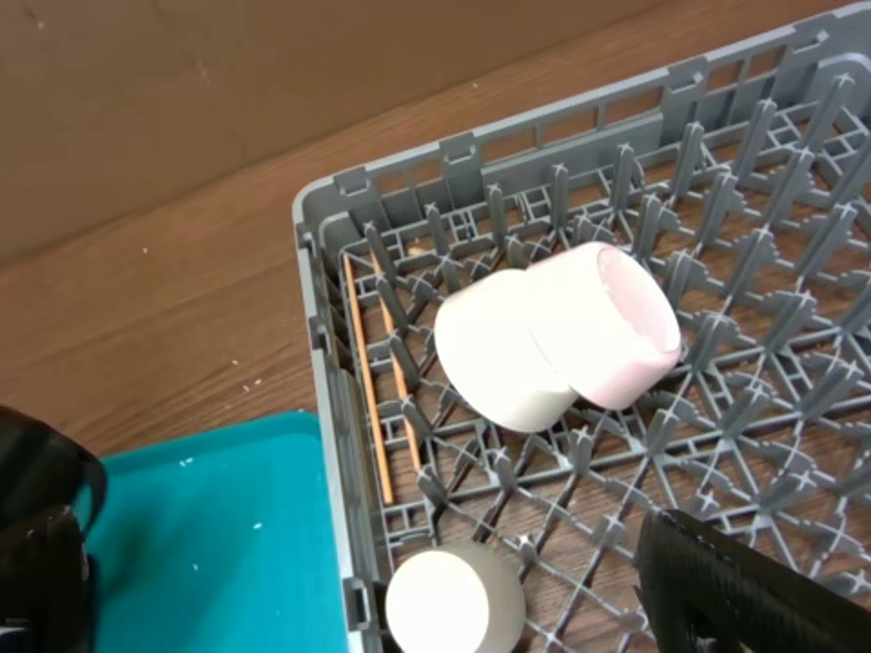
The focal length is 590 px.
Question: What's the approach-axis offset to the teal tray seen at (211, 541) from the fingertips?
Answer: About 12.0 in along the axis.

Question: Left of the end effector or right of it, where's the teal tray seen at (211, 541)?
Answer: My answer: left.

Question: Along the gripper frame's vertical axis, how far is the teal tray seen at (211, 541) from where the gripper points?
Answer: You'd move 12.0 in down.

